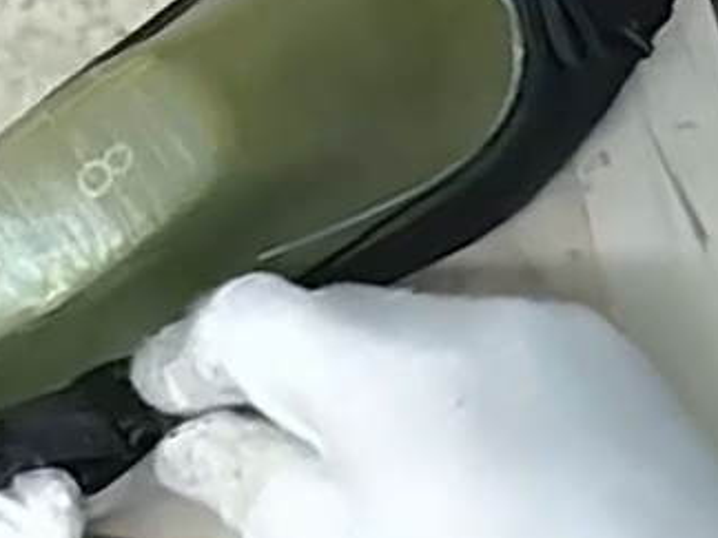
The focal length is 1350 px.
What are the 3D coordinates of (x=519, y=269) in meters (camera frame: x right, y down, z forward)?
(0.041, 0.000, 0.346)

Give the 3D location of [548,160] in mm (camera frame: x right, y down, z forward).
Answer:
(48, -28, 340)

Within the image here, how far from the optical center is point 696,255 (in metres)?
0.35

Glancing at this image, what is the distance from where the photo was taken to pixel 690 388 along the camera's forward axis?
340 mm

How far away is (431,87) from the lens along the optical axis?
0.30 meters

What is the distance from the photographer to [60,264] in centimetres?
24.2

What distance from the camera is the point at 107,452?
282 millimetres

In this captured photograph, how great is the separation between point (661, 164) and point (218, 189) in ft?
0.49

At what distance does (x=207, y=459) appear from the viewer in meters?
0.26

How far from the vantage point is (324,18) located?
26.7 centimetres

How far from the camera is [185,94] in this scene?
0.24 meters

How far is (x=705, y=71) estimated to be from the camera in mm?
366

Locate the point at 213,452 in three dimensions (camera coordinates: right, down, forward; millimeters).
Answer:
(-28, 34, 258)
